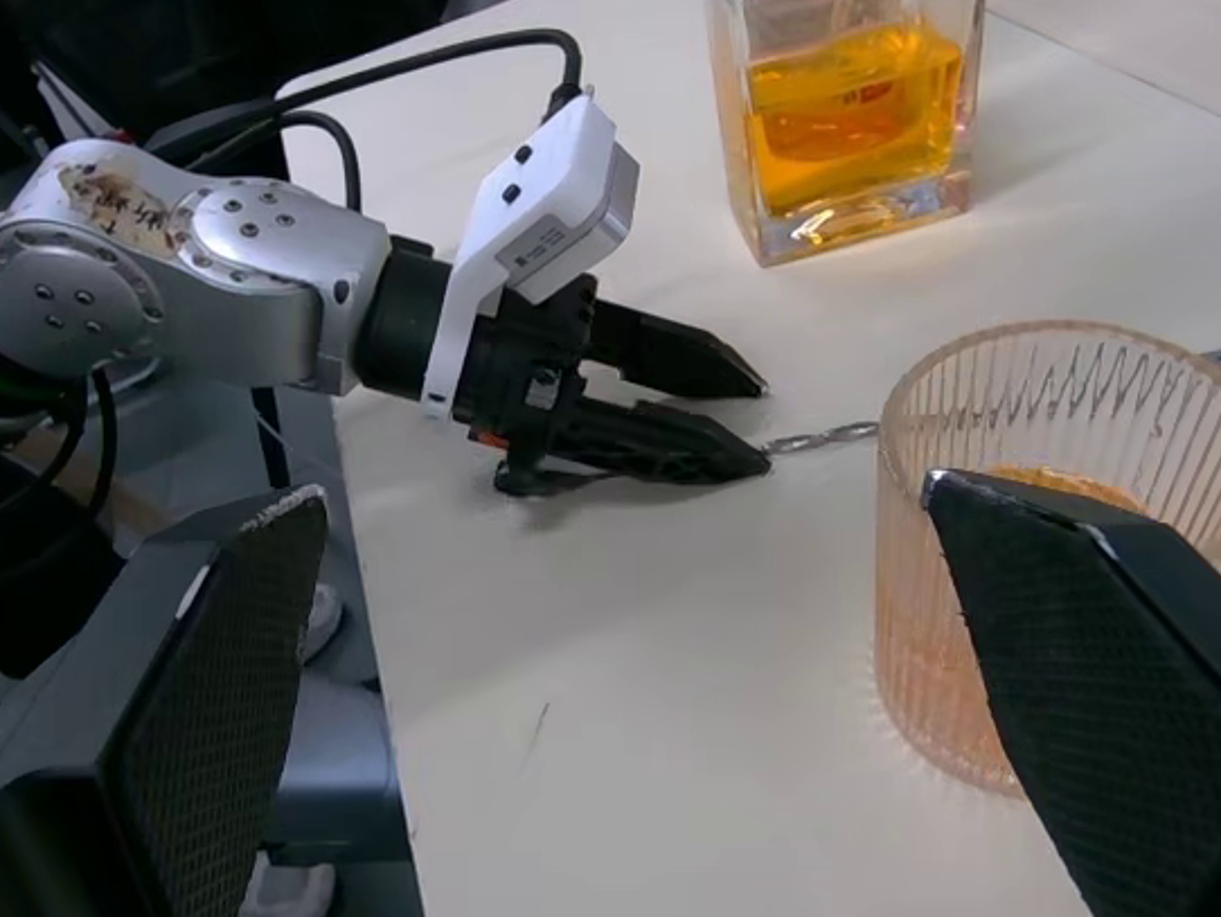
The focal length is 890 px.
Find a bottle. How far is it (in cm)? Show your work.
Position in the image: (843, 12)
Edges: (715, 87), (974, 87)
Size in the image = 974 - 715 = 259 px
True size ~ 9.5 cm
Depth = focal length * true size / size in the image = 890 * 9.5 / 259 = 32.6 cm
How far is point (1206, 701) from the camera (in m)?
0.06
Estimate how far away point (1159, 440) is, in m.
0.18
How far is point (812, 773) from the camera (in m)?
0.23
